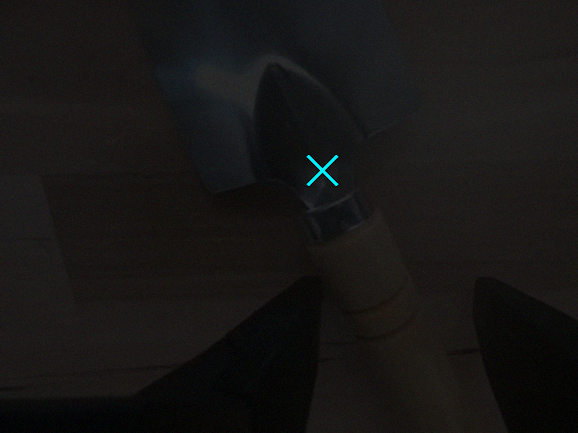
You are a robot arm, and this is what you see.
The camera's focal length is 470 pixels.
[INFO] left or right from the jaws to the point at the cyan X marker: Left.
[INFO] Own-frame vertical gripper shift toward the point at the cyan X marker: Up.
